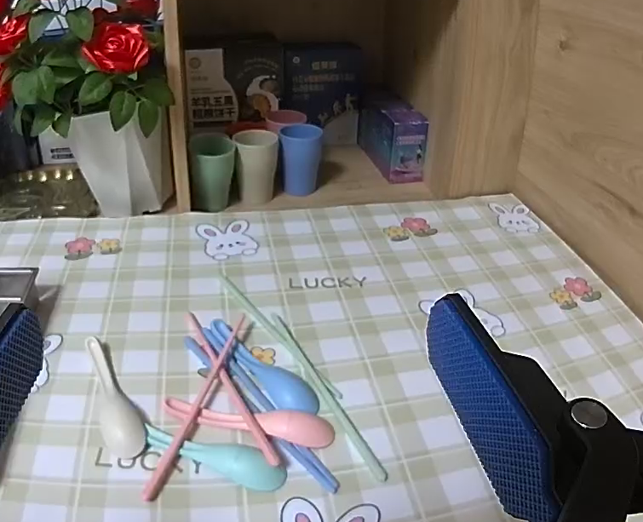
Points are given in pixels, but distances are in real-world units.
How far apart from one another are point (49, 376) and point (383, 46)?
860 millimetres

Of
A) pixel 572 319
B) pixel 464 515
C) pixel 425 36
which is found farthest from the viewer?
pixel 425 36

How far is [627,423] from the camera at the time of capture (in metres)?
0.439

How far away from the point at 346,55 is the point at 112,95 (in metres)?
0.504

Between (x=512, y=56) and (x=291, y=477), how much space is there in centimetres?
64.9

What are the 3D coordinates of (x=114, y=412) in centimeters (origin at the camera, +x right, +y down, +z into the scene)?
(-17.7, 14.1, 43.1)

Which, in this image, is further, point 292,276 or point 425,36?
point 425,36

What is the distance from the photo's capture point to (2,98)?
1.885 feet

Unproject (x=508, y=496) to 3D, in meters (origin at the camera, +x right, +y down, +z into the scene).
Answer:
(0.034, 0.043, 0.084)

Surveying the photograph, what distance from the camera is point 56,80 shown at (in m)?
0.549

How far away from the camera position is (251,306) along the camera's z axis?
1.888 feet

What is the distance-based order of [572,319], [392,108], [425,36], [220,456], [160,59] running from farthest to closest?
[392,108]
[425,36]
[160,59]
[572,319]
[220,456]

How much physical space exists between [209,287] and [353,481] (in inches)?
11.66

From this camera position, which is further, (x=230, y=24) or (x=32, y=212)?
(x=230, y=24)

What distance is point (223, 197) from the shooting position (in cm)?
78.6

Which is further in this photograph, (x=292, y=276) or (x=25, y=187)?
(x=25, y=187)

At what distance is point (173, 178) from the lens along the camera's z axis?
31.07 inches

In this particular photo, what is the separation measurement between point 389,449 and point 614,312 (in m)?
0.352

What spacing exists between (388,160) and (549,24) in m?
0.359

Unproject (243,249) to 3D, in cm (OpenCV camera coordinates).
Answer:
(-10.0, -1.5, 67.5)

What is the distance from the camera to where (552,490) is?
0.072 metres

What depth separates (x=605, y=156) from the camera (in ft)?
2.013

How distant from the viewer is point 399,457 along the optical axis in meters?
0.421
